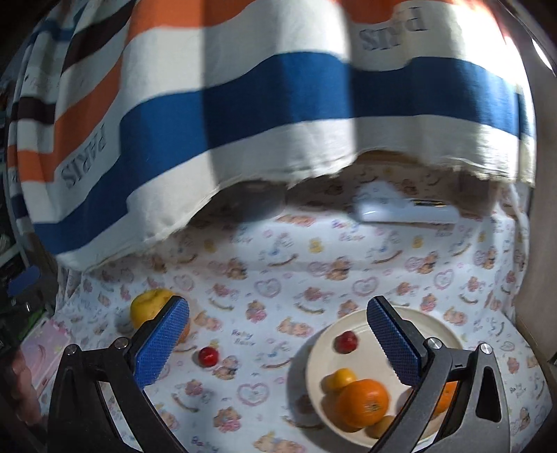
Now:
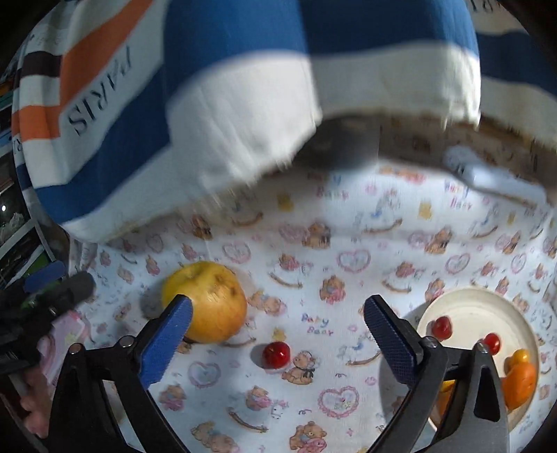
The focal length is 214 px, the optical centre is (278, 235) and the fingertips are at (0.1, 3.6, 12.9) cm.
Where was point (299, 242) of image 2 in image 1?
[225, 275]
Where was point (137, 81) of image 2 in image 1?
[109, 158]
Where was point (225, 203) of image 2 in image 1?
[172, 246]
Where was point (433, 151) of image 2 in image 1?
[346, 190]
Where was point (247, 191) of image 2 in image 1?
[186, 238]
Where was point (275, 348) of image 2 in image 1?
[207, 352]
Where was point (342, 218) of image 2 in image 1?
[249, 256]
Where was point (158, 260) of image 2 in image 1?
[130, 289]
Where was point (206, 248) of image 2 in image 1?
[163, 280]
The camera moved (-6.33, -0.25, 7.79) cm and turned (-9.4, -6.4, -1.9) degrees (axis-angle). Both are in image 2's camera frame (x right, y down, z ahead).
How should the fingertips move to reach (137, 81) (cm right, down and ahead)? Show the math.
In image 1: (109, 158)
Lens distortion: too large to triangulate
Depth by eye: about 11.0 cm
Right of the camera: about -11.4 cm
Down from the camera: about -12.4 cm
Offset = (right, down, depth) - fingertips = (-11.4, -12.4, 11.0) - (0.1, 3.6, 12.9) = (-11.5, -16.0, -1.9) cm
Would the fingertips close on that exact spot? no
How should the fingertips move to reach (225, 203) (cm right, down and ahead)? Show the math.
In image 1: (172, 246)
Lens distortion: too large to triangulate
Depth by eye: about 20.9 cm
Right of the camera = (x - centre x) * depth / focal length = (225 - 278) * 20.9 / 214 = -5.2 cm
Down from the camera = (y - centre y) * depth / focal length = (203 - 235) * 20.9 / 214 = -3.1 cm
Offset = (right, down, depth) - fingertips = (-5.2, -3.1, 20.9) - (0.1, 3.6, 12.9) = (-5.3, -6.7, 8.0) cm
Would the fingertips close on that exact spot? no
